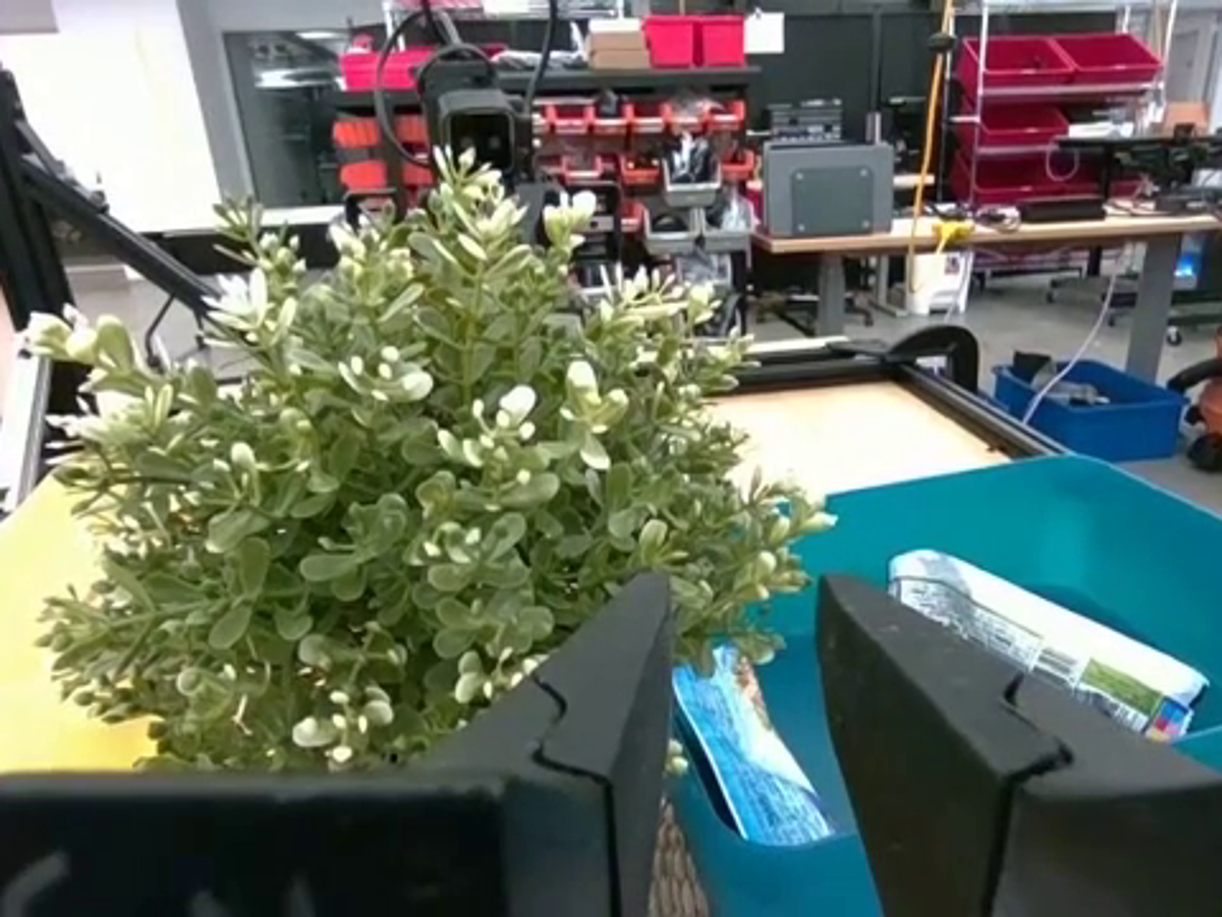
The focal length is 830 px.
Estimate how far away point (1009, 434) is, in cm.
59.6
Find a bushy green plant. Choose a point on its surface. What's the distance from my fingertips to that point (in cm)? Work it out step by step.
Where the fingertips would meet: at (745, 601), depth ≈ 10.9 cm
Bushy green plant: at (375, 513), depth ≈ 15.9 cm
Ahead = object depth − fingertip depth = 15.9 − 10.9 = 5.0 cm
Right of the fingertips ≈ -6.7 cm
Down from the fingertips ≈ -0.8 cm
Straight-line distance = √(ahead² + right² + down²) = √(5.0² + (-6.7)² + (-0.8)²) = 8.4 cm
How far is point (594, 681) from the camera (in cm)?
7.3
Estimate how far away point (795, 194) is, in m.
2.02
